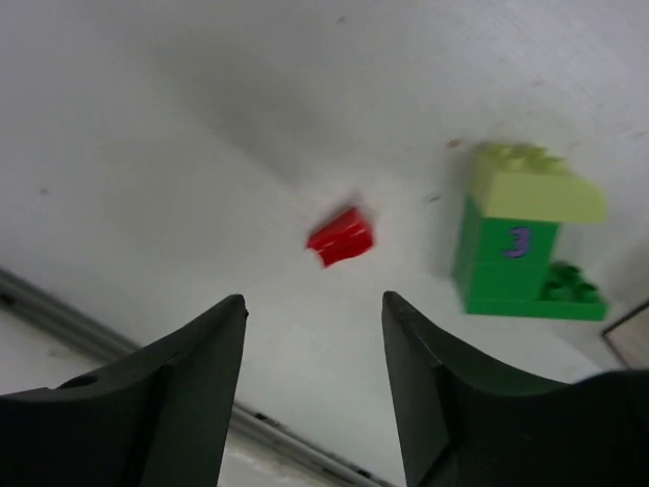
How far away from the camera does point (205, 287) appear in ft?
0.755

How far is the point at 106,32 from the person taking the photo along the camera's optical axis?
0.568 feet

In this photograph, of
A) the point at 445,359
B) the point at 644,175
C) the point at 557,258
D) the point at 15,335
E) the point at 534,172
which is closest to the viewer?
the point at 445,359

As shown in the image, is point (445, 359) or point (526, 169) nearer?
point (445, 359)

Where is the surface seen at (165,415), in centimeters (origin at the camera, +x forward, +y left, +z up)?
(7.6, 3.0, -3.2)

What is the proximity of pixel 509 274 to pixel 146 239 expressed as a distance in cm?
18.1

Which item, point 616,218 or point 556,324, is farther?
point 556,324

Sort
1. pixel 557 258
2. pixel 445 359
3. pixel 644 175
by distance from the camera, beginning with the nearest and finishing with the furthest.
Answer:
pixel 445 359
pixel 644 175
pixel 557 258

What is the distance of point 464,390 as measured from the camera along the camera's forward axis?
6.3 cm

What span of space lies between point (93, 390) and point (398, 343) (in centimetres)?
7.7

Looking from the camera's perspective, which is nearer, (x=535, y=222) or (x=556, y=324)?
(x=535, y=222)

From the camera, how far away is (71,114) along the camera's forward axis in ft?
0.625

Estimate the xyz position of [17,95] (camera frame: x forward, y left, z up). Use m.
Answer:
(0.188, 0.140, 0.068)

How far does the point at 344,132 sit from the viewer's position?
0.609ft

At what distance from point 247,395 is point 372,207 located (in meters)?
0.154

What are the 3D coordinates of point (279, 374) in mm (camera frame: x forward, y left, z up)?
(257, 28, -82)

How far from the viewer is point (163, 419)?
0.075 m

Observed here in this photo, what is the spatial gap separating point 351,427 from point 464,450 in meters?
0.232

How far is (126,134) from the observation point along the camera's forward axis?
0.193m

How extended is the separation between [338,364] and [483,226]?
0.420 ft

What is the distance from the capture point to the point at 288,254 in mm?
216

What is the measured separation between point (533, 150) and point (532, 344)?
0.381 feet

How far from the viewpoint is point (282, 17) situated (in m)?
0.166
